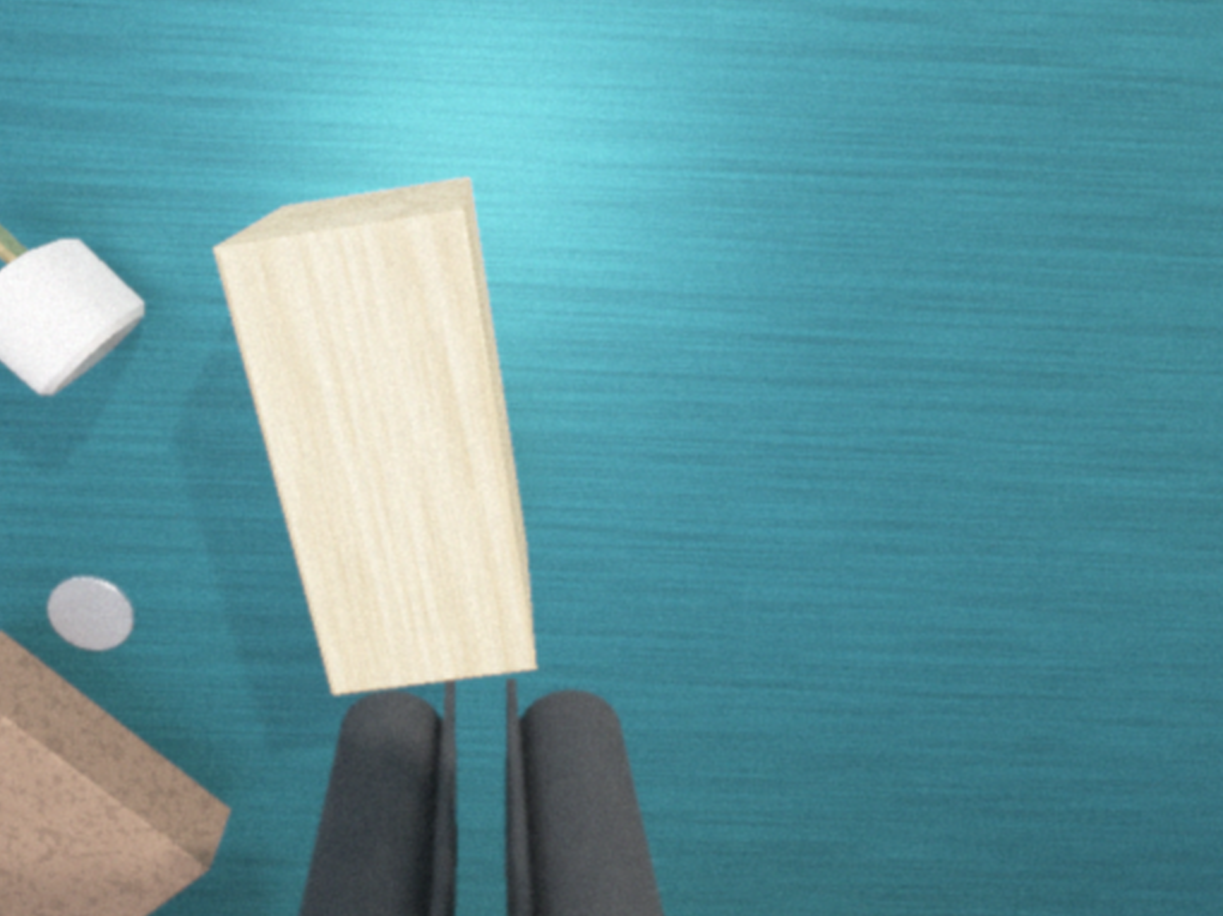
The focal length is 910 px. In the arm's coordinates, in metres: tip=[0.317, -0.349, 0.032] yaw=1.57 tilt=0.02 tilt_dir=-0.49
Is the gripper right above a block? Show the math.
Block: at (387, 430)
Spot straight below the gripper: (485, 448)
Error right in the image ≈ -0.018 m
Error up in the image ≈ 0.003 m
Image right, in the arm's axes = (cos(yaw), sin(yaw)) = (cos(1.57), sin(1.57)) = (0.001, 1.000)
Image up, in the arm's axes = (-sin(yaw), cos(yaw)) = (-1.000, 0.001)
Move = error right × image right + error up × image up = -0.018 × (0.001, 1.000) + 0.003 × (-1.000, 0.001) = (-0.003, -0.018) m
Goal = tip + move = (0.317, -0.349) + (-0.003, -0.018) = (0.314, -0.367) m
Distance to move = √((-0.003)² + (-0.018)²) = 0.018 m
Lined up (within 0.02 m)? 0.018 < 0.02, so yes
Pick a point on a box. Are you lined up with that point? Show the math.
Box: at (32, 806)
Spot straight below the gripper: (485, 448)
Error right in the image ≈ -0.126 m
Error up in the image ≈ -0.120 m
Image right, in the arm's axes = (cos(yaw), sin(yaw)) = (cos(1.57), sin(1.57)) = (0.001, 1.000)
Image up, in the arm's axes = (-sin(yaw), cos(yaw)) = (-1.000, 0.001)
Move = error right × image right + error up × image up = -0.126 × (0.001, 1.000) + (-0.120) × (-1.000, 0.001) = (0.120, -0.126) m
Goal = tip + move = (0.317, -0.349) + (0.120, -0.126) = (0.437, -0.475) m
Distance to move = √(0.120² + (-0.126)²) = 0.174 m
Lined up (within 0.02 m)? 0.174 ≥ 0.02, so no
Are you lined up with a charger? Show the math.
Charger: at (37, 300)
Spot straight below the gripper: (485, 448)
Error right in the image ≈ -0.091 m
Error up in the image ≈ 0.022 m
Image right, in the arm's axes = (cos(yaw), sin(yaw)) = (cos(1.57), sin(1.57)) = (0.001, 1.000)
Image up, in the arm's axes = (-sin(yaw), cos(yaw)) = (-1.000, 0.001)
Move = error right × image right + error up × image up = -0.091 × (0.001, 1.000) + 0.022 × (-1.000, 0.001) = (-0.022, -0.091) m
Goal = tip + move = (0.317, -0.349) + (-0.022, -0.091) = (0.295, -0.440) m
Distance to move = √((-0.022)² + (-0.091)²) = 0.094 m
Lined up (within 0.02 m)? 0.094 ≥ 0.02, so no
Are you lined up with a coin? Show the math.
Coin: at (92, 612)
Spot straight below the gripper: (485, 448)
Error right in the image ≈ -0.110 m
Error up in the image ≈ -0.072 m
Image right, in the arm's axes = (cos(yaw), sin(yaw)) = (cos(1.57), sin(1.57)) = (0.001, 1.000)
Image up, in the arm's axes = (-sin(yaw), cos(yaw)) = (-1.000, 0.001)
Move = error right × image right + error up × image up = -0.110 × (0.001, 1.000) + (-0.072) × (-1.000, 0.001) = (0.072, -0.110) m
Goal = tip + move = (0.317, -0.349) + (0.072, -0.110) = (0.389, -0.459) m
Distance to move = √(0.072² + (-0.110)²) = 0.131 m
Lined up (within 0.02 m)? 0.131 ≥ 0.02, so no
